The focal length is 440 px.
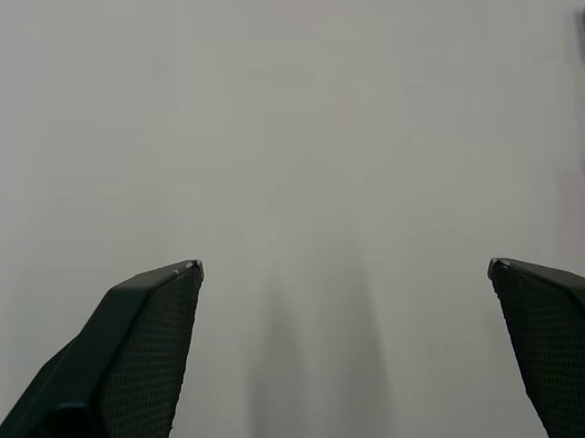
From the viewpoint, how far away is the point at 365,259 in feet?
0.53

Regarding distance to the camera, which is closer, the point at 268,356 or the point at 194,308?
the point at 194,308

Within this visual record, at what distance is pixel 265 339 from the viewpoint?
0.15 metres

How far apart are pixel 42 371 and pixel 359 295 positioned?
0.11 meters

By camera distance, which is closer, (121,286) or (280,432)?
(121,286)

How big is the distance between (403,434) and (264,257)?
3.03 inches

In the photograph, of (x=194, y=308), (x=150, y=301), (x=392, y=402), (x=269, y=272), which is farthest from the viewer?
(x=269, y=272)

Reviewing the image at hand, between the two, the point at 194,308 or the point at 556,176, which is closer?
the point at 194,308

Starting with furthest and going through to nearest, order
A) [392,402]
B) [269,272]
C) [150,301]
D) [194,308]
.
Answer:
[269,272] > [392,402] > [194,308] > [150,301]

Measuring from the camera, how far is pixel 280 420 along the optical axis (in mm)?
140

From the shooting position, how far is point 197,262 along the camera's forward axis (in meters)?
0.10

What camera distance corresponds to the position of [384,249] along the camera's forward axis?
0.527 ft

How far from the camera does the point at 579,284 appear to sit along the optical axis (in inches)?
2.84

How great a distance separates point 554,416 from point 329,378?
0.268 ft

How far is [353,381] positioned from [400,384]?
0.02m

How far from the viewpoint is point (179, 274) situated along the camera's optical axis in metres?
0.09

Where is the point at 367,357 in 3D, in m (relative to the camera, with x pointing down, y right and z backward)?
(0.047, 0.025, -0.146)

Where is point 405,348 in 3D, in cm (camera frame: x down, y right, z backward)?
(4.4, 3.8, -14.5)

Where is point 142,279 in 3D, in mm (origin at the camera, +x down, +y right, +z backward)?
(11, -28, -82)

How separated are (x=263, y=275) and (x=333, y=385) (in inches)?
1.82

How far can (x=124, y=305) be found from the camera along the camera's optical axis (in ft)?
0.23

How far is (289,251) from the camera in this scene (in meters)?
0.16

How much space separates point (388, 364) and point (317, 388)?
2.5 centimetres
